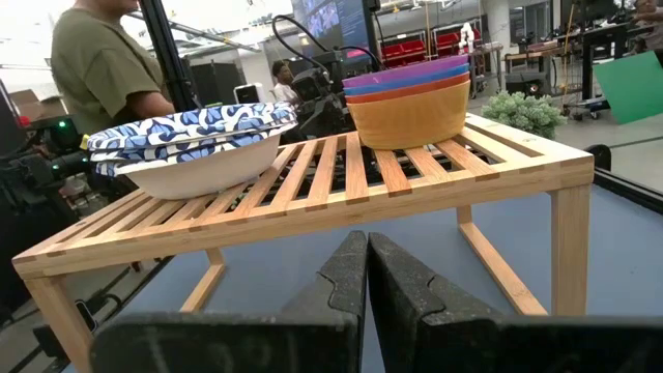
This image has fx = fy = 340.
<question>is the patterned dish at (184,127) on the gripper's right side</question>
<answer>no</answer>
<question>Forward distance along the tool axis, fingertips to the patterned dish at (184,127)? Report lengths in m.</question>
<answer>Still 0.157 metres.</answer>
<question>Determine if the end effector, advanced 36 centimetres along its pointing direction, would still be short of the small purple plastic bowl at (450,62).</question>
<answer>no</answer>
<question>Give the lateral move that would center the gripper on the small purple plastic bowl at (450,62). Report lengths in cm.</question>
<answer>8.0 centimetres right, approximately.</answer>
